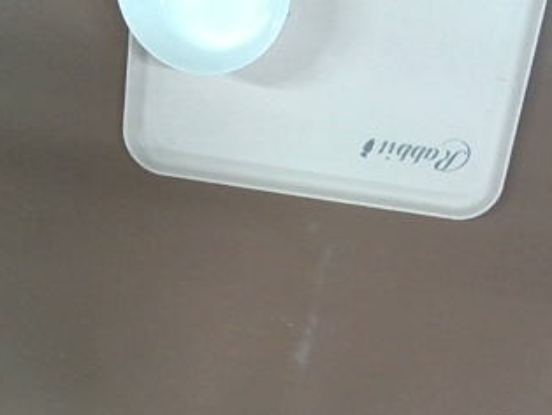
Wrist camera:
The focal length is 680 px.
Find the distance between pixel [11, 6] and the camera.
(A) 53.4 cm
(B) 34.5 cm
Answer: A
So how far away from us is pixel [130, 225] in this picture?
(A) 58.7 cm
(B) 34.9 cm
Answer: A
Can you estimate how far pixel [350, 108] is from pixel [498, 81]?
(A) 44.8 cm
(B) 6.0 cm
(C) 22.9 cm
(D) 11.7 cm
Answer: D
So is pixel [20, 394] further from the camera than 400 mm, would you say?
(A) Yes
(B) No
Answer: A
